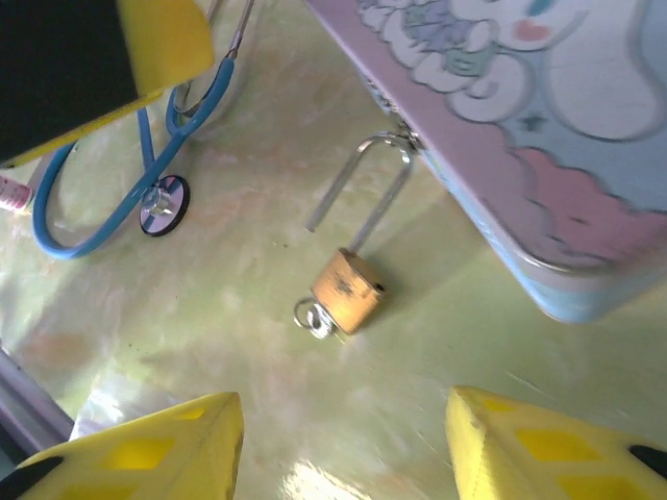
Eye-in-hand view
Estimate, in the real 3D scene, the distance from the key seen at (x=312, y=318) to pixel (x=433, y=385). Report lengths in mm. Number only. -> 65
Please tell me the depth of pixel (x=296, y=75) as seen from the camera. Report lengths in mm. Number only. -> 261
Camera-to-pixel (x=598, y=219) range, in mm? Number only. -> 85
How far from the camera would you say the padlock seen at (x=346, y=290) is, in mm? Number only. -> 176
